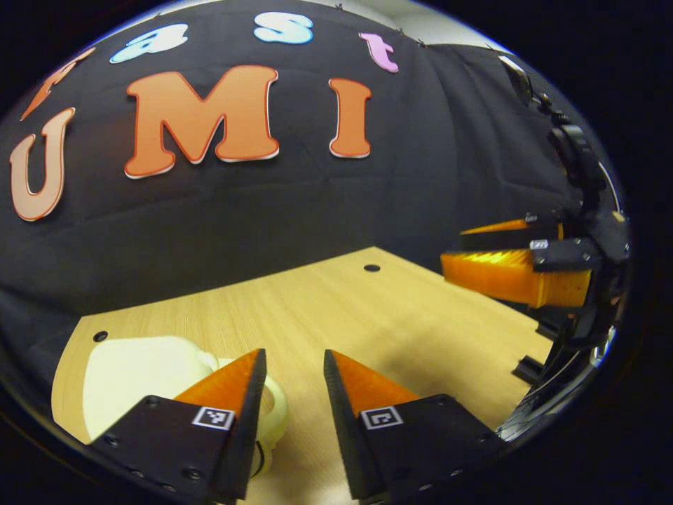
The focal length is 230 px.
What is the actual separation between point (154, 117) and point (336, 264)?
70.2cm

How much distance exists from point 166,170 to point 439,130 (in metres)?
0.992

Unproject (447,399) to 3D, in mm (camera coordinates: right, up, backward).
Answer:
(56, -74, -72)

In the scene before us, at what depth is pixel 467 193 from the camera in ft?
3.177

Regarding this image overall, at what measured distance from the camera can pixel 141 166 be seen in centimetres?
31.2

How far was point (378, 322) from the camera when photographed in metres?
0.491

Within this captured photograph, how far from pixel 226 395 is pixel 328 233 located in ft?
2.089

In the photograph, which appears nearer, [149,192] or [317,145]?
[149,192]

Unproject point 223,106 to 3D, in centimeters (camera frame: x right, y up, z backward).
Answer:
(-23.5, 38.9, -36.3)

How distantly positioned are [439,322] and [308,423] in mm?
378

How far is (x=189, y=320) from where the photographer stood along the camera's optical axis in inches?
16.58

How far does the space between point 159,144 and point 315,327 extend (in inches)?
23.15

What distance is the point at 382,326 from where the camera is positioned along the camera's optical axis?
0.476 metres

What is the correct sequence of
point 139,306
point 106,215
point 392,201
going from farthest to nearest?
1. point 392,201
2. point 139,306
3. point 106,215

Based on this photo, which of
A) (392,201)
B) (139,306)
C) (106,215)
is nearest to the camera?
(106,215)

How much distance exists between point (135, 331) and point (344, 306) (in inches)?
20.85

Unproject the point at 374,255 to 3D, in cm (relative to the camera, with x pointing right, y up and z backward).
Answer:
(13.5, -1.2, -79.6)

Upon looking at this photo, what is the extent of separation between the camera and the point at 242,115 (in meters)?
0.399

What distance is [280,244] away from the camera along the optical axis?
0.621 metres

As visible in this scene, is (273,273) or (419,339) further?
(273,273)

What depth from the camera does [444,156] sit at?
2.654 ft

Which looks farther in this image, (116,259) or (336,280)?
(336,280)

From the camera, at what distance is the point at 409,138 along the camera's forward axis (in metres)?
0.710
